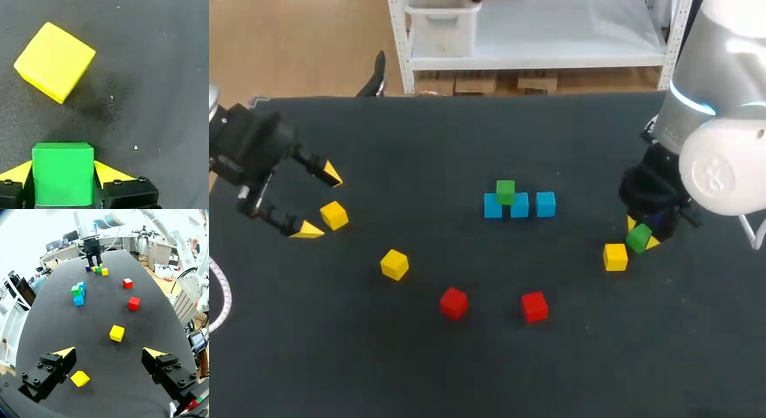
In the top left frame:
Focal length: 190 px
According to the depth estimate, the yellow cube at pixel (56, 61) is 88 millimetres from the camera.
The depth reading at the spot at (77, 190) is 86 millimetres.
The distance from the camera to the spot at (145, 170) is 126 millimetres.
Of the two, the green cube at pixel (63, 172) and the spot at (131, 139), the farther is the spot at (131, 139).
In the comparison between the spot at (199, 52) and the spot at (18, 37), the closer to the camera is the spot at (18, 37).
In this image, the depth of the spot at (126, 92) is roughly 127 millimetres.
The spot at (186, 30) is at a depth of 143 millimetres.
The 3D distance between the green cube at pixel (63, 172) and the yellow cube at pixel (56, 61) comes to 53 millimetres.
